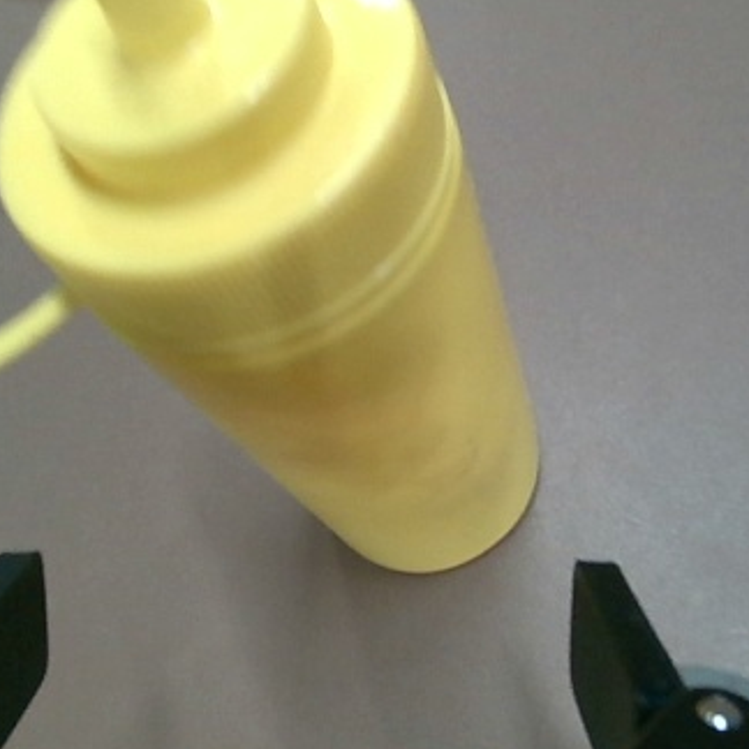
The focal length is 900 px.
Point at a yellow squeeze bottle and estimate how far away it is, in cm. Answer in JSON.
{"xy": [227, 146], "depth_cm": 10.2}
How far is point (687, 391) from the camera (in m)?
0.245
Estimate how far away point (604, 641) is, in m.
0.126
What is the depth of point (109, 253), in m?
0.105
